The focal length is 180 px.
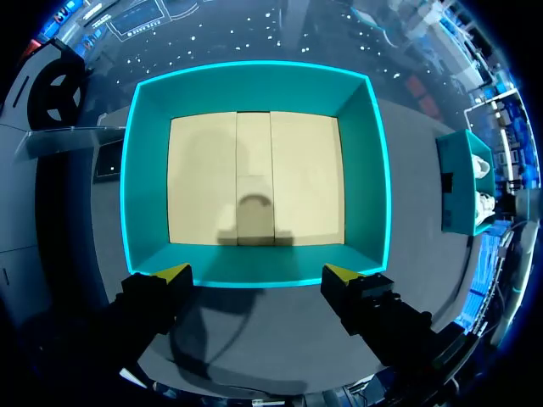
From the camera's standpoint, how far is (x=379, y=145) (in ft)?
0.68

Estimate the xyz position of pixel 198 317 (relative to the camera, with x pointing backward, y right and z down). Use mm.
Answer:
(-333, -153, 264)

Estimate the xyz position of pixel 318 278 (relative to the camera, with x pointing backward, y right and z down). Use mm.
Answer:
(-200, 65, 92)

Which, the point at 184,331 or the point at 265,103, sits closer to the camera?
the point at 265,103

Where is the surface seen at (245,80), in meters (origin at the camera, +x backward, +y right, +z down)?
(-0.229, -0.030, -0.188)

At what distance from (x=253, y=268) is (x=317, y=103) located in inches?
11.89

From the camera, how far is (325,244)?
33.1cm

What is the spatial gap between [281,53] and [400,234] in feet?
1.76

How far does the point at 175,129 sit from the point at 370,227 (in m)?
0.41

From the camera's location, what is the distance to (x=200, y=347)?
0.33 metres

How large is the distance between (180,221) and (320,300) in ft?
1.11

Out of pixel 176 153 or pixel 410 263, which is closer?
pixel 176 153

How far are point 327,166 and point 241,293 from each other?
30.9 centimetres

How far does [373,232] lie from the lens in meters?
0.23

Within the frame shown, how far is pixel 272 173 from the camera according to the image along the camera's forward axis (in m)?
0.33

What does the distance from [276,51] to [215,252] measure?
477mm

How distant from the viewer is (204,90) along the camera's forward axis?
0.24 meters

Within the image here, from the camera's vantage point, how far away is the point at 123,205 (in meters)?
0.19

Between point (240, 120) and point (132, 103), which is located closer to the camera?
point (132, 103)

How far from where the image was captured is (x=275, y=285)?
0.20 m

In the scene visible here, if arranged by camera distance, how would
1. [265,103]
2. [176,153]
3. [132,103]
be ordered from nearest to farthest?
[132,103]
[265,103]
[176,153]

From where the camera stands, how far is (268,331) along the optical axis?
33.9 cm

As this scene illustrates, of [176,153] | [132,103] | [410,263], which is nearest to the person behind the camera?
[132,103]
